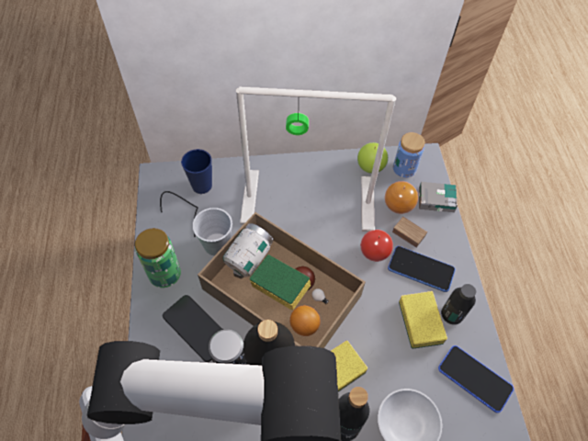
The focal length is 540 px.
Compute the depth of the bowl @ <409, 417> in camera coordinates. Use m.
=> 1.08 metres
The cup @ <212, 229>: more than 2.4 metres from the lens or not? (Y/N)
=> N
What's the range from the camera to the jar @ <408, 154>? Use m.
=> 1.31 metres
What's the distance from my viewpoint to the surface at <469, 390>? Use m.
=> 1.10 metres
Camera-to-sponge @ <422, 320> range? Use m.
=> 1.16 metres
